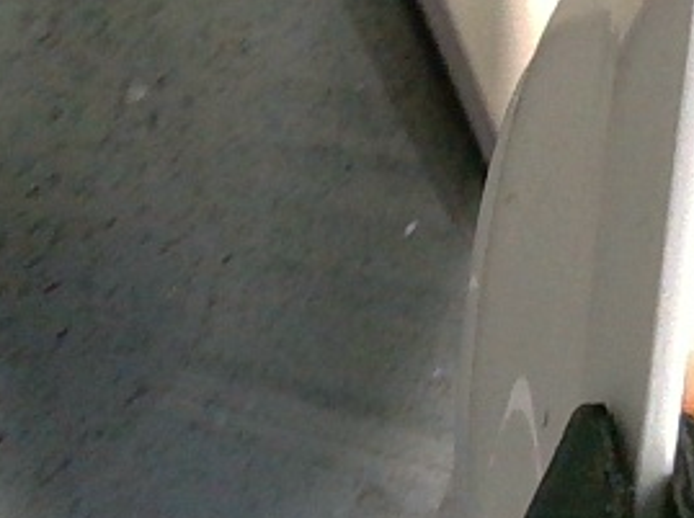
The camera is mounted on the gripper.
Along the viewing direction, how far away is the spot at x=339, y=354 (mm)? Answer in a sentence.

It's roughly 266 millimetres from the lens.

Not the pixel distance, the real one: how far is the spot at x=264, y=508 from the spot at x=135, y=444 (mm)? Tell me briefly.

55 millimetres

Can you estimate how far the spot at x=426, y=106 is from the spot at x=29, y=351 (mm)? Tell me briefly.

143 millimetres or so.

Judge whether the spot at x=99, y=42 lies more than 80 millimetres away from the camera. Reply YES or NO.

YES.

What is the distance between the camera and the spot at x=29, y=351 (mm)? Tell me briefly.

Around 175 millimetres.

